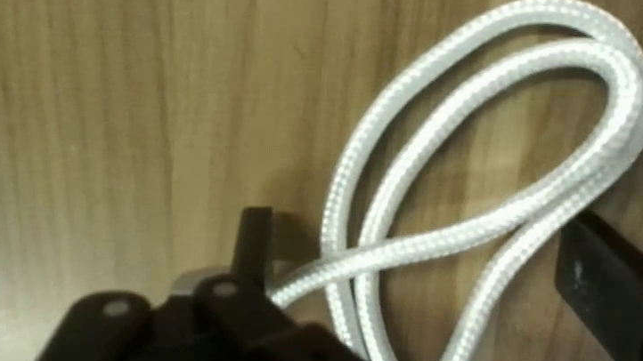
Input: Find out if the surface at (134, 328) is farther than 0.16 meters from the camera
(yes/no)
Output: No
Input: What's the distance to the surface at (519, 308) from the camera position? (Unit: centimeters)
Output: Approx. 17.1 centimeters
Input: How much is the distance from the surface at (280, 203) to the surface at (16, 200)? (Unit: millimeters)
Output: Approx. 68 millimeters
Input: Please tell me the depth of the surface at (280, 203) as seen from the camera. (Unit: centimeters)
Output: Approx. 16.3 centimeters
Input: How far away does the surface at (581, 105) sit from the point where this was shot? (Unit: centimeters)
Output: Approx. 15.4 centimeters
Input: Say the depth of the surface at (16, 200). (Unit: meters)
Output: Approx. 0.164 meters
